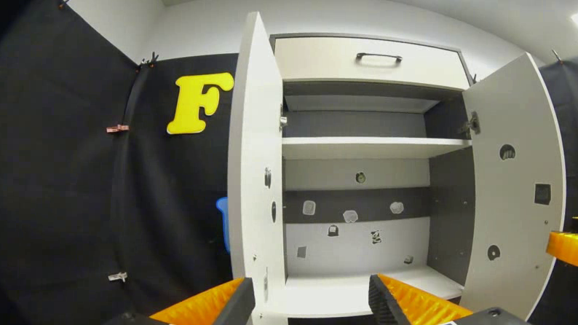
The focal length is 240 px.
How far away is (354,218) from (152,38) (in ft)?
5.151

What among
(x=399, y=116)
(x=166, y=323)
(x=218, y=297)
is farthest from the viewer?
(x=399, y=116)

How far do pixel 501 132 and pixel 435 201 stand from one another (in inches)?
16.91

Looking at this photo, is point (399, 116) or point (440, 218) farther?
point (399, 116)

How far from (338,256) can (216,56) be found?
1110mm

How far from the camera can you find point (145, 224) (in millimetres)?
829

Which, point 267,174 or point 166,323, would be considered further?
point 267,174

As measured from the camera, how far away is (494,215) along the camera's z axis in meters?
0.344

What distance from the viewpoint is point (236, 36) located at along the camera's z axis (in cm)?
109.9

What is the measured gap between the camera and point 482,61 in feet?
4.352

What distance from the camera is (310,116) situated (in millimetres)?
795

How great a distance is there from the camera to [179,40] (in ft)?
3.573

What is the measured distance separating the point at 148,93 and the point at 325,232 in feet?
3.328

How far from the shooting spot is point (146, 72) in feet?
3.032

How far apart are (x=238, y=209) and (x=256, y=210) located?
58mm

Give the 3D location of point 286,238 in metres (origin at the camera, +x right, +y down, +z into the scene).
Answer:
(-0.013, 0.295, 0.773)

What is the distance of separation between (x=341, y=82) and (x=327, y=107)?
0.762ft

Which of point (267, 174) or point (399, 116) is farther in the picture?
point (399, 116)

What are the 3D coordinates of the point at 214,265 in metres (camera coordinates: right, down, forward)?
(-0.315, 0.467, 0.843)

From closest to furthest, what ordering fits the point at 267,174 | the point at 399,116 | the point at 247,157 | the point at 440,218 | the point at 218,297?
1. the point at 218,297
2. the point at 247,157
3. the point at 267,174
4. the point at 440,218
5. the point at 399,116

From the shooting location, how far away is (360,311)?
0.440m

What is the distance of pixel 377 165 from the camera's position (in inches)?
30.32

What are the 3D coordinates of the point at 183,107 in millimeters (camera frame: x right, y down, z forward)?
(-461, -269, 922)
